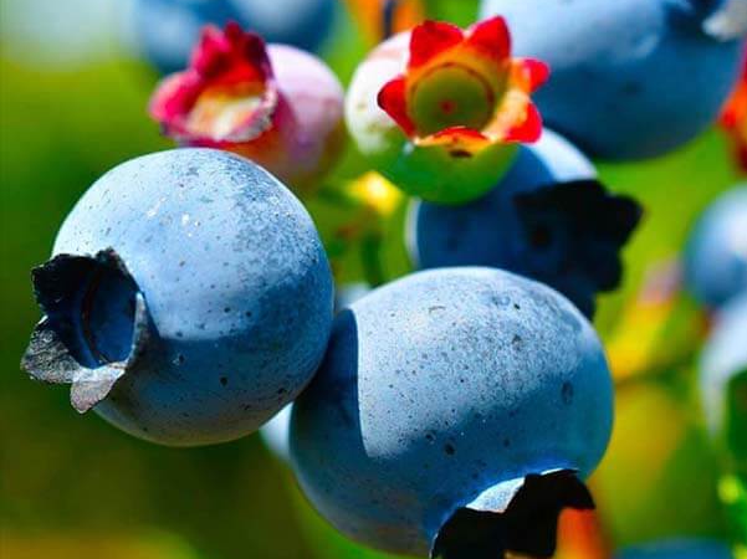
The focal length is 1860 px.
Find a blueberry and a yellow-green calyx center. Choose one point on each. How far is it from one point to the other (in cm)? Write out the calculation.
Blueberry: pixel (454, 418), depth ≈ 8.3 cm
Yellow-green calyx center: pixel (450, 99), depth ≈ 9.1 cm
Offset in the image plane ≈ 1.5 cm
Depth offset = 9.1 − 8.3 = 0.8 cm
Straight-line distance = √(offset in the image plane² + depth offset²) = √(1.5² + 0.8²) = 1.7 cm
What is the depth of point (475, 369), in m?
0.083
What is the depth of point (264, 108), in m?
0.091
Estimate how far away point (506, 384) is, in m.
0.083
